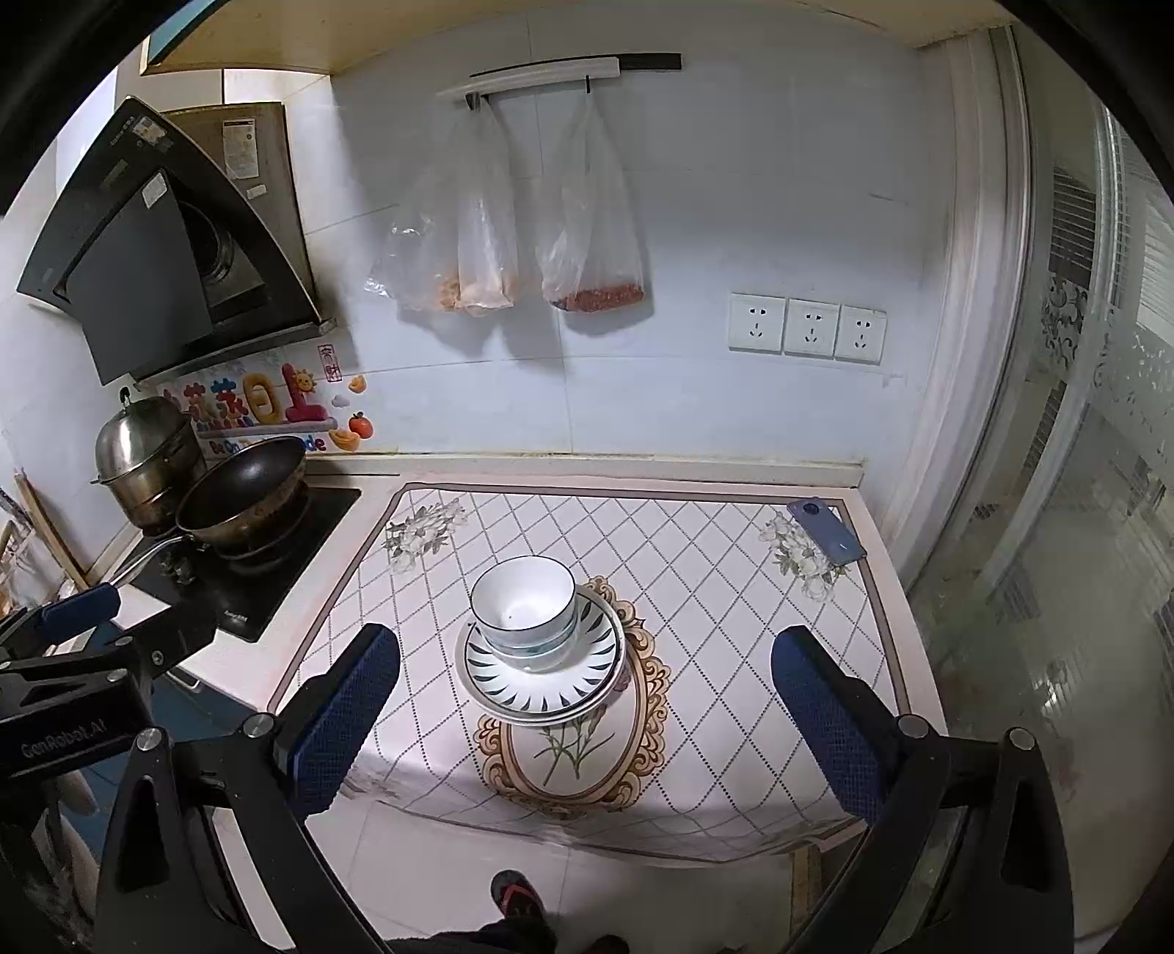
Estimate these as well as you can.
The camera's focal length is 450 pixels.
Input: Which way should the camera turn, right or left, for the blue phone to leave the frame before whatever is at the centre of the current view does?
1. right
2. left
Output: 2
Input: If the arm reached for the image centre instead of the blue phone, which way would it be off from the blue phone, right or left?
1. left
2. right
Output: 1
